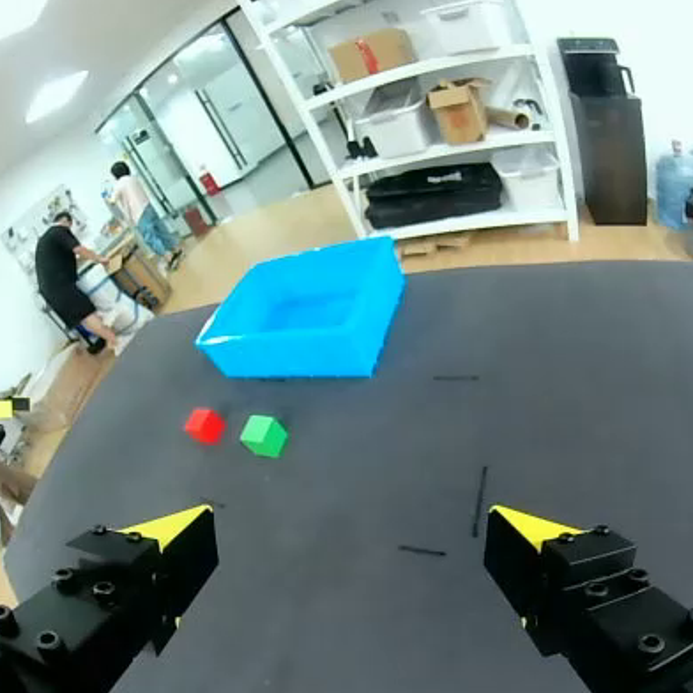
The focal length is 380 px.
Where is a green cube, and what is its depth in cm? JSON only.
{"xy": [264, 435], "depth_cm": 35.0}
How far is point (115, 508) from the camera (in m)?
0.402
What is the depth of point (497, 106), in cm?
138.1
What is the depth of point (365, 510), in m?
0.292
